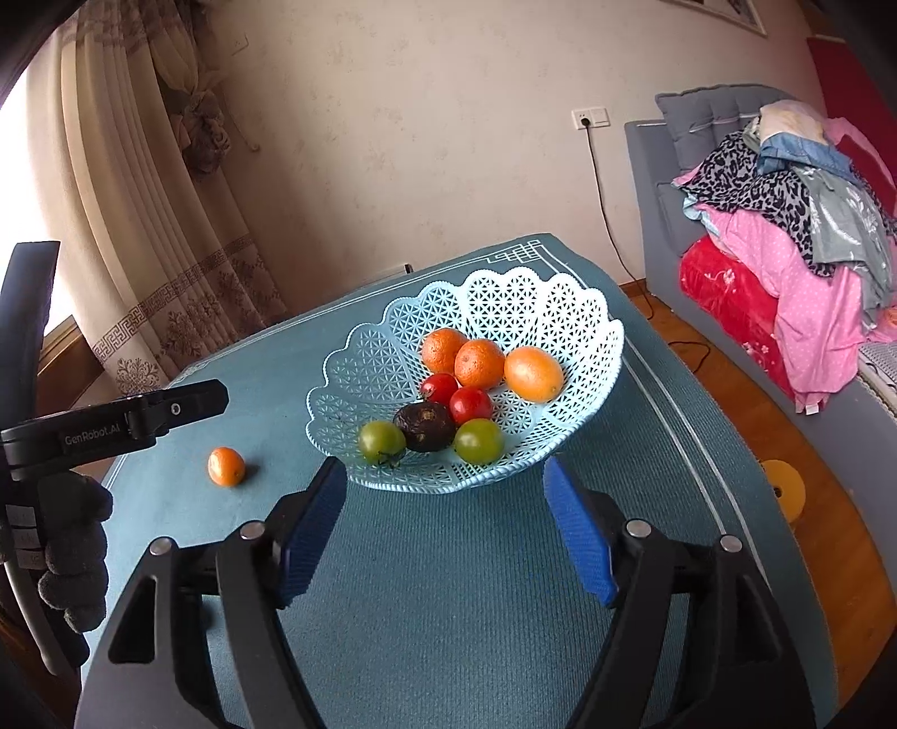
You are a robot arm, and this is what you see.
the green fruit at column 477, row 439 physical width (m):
0.029
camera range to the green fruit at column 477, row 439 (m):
0.195
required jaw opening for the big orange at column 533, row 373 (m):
0.043
